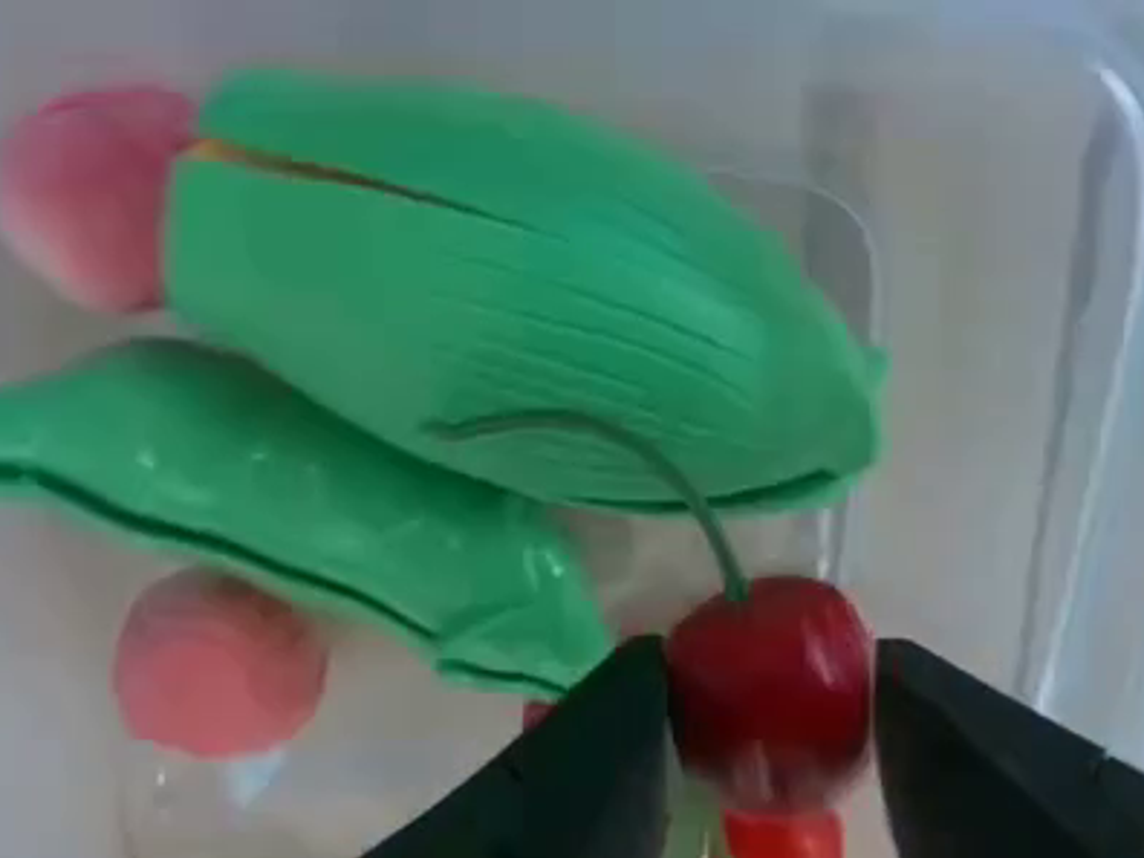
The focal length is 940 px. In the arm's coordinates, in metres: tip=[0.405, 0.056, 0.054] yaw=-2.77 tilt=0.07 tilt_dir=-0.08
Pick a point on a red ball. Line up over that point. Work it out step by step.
Red ball: at (769, 654)
Spot straight below the gripper: (798, 682)
Offset right in the picture ≈ -0.003 m
Offset up in the picture ≈ 0.006 m
Picture right, in the arm's axes = (cos(yaw), sin(yaw)) = (cos(-2.77), sin(-2.77)) = (-0.932, -0.363)
Picture up, in the arm's axes = (-sin(yaw), cos(yaw)) = (0.363, -0.932)
Move = offset right × picture right + offset up × picture up = -0.003 × (-0.932, -0.363) + 0.006 × (0.363, -0.932) = (0.005, -0.005) m
New position = tip + move = (0.405, 0.056) + (0.005, -0.005) = (0.410, 0.051) m
Distance to move = √(0.005² + (-0.005)²) = 0.007 m
Lined up before the move (within 0.02 m)? 0.007 < 0.02, so yes
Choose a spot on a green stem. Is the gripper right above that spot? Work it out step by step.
Green stem: at (544, 417)
Spot straight below the gripper: (798, 682)
Offset right in the picture ≈ -0.033 m
Offset up in the picture ≈ 0.026 m
Picture right, in the arm's axes = (cos(yaw), sin(yaw)) = (cos(-2.77), sin(-2.77)) = (-0.932, -0.363)
Picture up, in the arm's axes = (-sin(yaw), cos(yaw)) = (0.363, -0.932)
Move = offset right × picture right + offset up × picture up = -0.033 × (-0.932, -0.363) + 0.026 × (0.363, -0.932) = (0.040, -0.012) m
New position = tip + move = (0.405, 0.056) + (0.040, -0.012) = (0.445, 0.044) m
Distance to move = √(0.040² + (-0.012)²) = 0.042 m
Lined up (within 0.02 m)? 0.042 ≥ 0.02, so no
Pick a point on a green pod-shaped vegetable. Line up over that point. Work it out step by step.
Green pod-shaped vegetable: at (460, 258)
Spot straight below the gripper: (798, 682)
Offset right in the picture ≈ -0.041 m
Offset up in the picture ≈ 0.046 m
Picture right, in the arm's axes = (cos(yaw), sin(yaw)) = (cos(-2.77), sin(-2.77)) = (-0.932, -0.363)
Picture up, in the arm's axes = (-sin(yaw), cos(yaw)) = (0.363, -0.932)
Move = offset right × picture right + offset up × picture up = -0.041 × (-0.932, -0.363) + 0.046 × (0.363, -0.932) = (0.055, -0.028) m
New position = tip + move = (0.405, 0.056) + (0.055, -0.028) = (0.460, 0.028) m
Distance to move = √(0.055² + (-0.028)²) = 0.062 m
Lined up before the move (within 0.02 m)? 0.062 ≥ 0.02, so no
